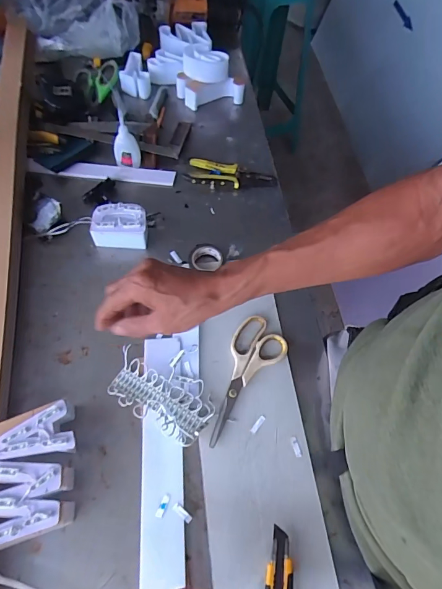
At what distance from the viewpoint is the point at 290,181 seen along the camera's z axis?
199.2 cm

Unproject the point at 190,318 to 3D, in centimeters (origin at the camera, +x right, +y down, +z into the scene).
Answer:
(-3.0, 2.4, 36.5)

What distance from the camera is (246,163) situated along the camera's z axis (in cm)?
70.4

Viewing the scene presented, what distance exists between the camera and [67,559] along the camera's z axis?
407mm

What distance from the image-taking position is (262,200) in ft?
2.235

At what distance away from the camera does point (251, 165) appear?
0.702 metres

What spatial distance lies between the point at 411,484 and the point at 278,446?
229mm

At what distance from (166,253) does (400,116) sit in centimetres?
149.4

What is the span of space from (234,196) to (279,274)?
0.349 meters

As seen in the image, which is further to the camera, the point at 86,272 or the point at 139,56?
the point at 139,56

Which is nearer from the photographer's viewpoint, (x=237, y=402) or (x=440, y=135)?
(x=237, y=402)

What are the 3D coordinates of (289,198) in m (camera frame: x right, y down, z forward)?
(0.319, -0.448, 1.711)

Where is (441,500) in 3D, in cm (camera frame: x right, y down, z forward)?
(14.4, 13.5, 24.0)

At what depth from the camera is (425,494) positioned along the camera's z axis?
25.0 centimetres

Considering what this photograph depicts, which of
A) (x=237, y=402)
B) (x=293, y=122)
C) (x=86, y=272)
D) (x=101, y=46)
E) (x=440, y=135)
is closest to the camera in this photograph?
(x=237, y=402)

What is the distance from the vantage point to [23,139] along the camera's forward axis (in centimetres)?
64.7

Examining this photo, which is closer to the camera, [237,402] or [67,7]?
[237,402]

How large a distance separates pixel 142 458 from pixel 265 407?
0.170 metres

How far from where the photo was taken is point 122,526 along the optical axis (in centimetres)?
42.8

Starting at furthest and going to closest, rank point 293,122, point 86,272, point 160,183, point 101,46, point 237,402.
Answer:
point 293,122
point 101,46
point 160,183
point 86,272
point 237,402

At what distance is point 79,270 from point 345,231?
41.5 cm

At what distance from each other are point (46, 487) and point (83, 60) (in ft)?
2.735

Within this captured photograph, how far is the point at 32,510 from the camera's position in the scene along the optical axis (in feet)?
1.284
